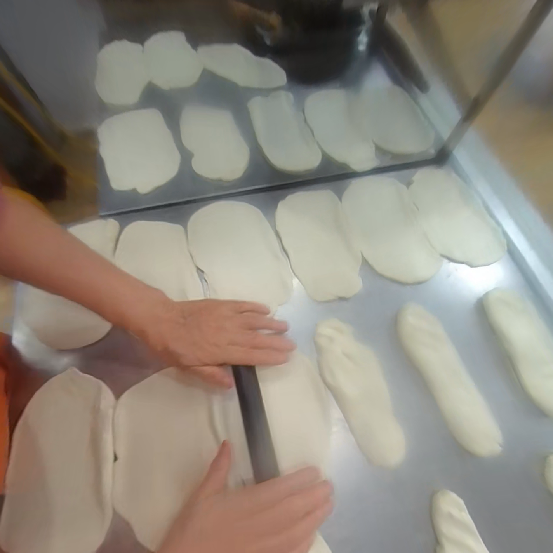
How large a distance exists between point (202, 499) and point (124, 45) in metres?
0.780

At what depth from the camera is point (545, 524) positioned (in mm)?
327

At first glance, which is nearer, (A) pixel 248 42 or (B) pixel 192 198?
(B) pixel 192 198

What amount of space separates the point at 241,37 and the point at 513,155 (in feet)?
5.890

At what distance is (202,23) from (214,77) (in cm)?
14.6

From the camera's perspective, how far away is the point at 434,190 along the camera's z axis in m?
0.486

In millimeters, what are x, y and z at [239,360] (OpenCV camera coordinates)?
(-41, 92, 331)

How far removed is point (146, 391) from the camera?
0.339 m

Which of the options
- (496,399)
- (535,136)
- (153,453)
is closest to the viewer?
(153,453)

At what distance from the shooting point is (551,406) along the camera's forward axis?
1.182 feet

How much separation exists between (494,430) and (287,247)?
342 millimetres

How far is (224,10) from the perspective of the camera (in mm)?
558

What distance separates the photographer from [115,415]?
1.062 ft

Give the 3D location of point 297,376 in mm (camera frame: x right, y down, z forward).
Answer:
(26, 125, 371)

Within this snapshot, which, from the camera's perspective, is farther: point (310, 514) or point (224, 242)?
point (224, 242)

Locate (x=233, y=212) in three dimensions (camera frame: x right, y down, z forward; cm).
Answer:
(-6.5, -9.7, 45.1)

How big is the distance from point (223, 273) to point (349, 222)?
21.1cm

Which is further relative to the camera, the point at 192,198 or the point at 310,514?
the point at 192,198

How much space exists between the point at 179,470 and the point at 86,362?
0.527 feet

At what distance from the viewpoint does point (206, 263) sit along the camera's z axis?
0.414 meters

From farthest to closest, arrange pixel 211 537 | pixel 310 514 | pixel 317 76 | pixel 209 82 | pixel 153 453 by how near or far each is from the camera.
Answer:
pixel 317 76, pixel 209 82, pixel 153 453, pixel 310 514, pixel 211 537

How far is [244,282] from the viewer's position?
413 mm

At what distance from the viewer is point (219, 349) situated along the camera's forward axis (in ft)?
1.076
